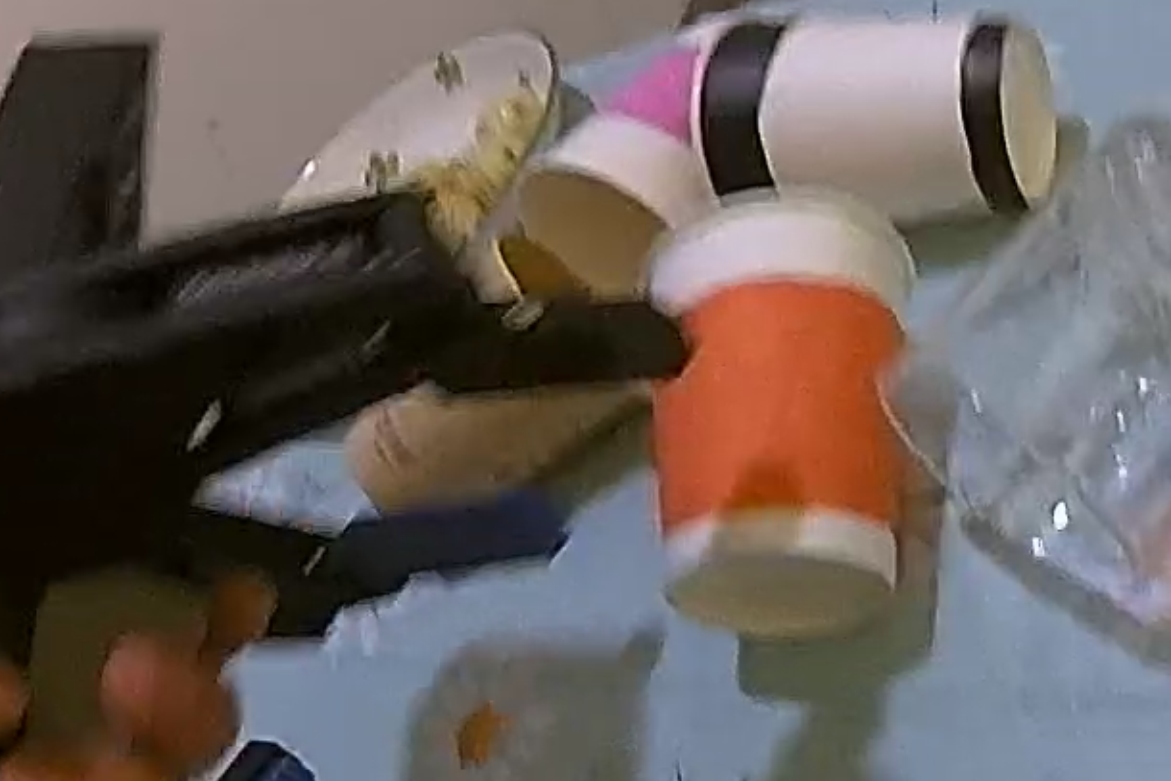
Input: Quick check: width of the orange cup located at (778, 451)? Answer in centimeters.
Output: 5.6 cm
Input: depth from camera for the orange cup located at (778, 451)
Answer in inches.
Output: 10.5 in
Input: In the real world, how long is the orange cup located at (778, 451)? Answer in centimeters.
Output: 11.0 cm
